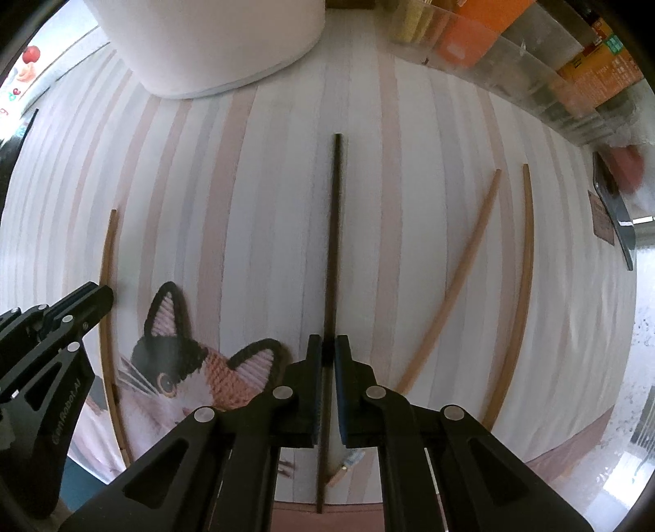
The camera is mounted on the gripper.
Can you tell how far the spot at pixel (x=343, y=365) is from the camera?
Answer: Estimated at 9.6 cm.
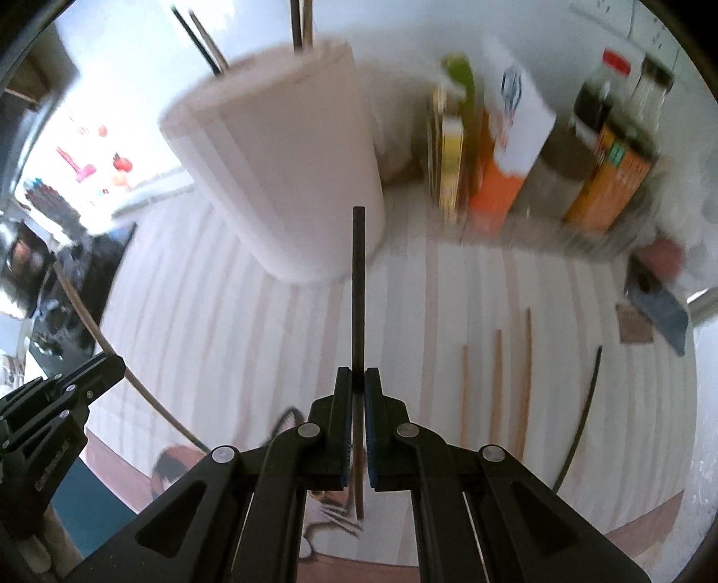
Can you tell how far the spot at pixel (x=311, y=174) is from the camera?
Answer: Estimated at 18.4 cm.
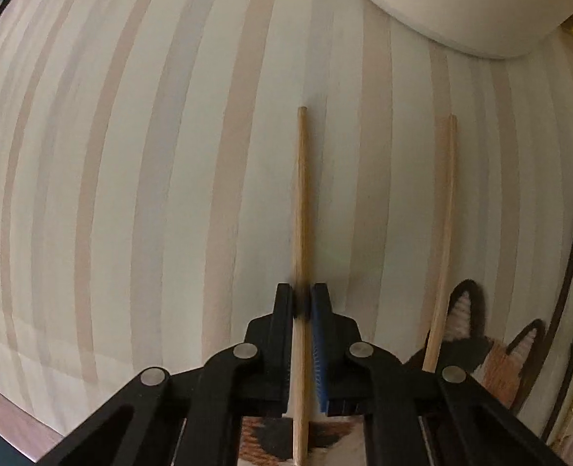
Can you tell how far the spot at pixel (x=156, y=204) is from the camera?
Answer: Estimated at 11.2 cm.
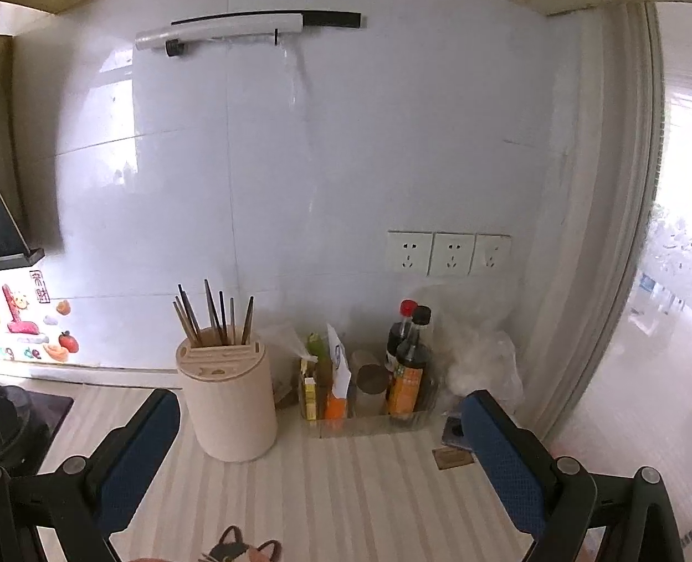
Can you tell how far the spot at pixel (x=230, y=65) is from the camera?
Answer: Estimated at 45.2 cm.
